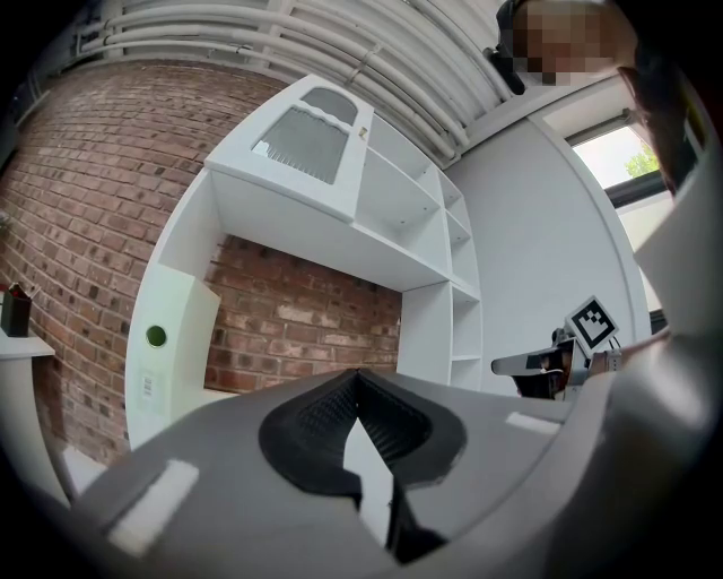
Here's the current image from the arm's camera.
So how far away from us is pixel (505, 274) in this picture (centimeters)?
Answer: 86.6 centimeters.
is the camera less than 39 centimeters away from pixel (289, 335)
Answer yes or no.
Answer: No.
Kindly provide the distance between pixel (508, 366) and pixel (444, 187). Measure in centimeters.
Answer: 100.2 centimeters.
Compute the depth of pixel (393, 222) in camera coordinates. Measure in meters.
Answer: 0.785 meters.
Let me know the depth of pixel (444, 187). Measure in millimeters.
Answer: 852 millimeters.
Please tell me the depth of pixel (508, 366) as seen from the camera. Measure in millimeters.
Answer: 195 millimeters.
